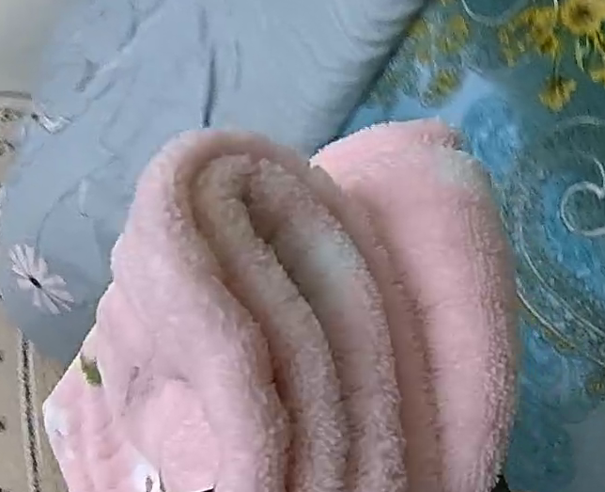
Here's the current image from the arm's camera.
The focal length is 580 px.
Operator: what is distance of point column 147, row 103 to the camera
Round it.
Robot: 95 centimetres
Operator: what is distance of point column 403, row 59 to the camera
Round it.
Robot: 56 centimetres
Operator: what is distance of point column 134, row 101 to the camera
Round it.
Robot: 97 centimetres
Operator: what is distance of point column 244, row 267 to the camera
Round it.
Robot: 10 centimetres
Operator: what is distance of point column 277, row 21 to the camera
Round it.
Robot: 71 centimetres
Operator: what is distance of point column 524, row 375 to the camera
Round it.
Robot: 41 centimetres
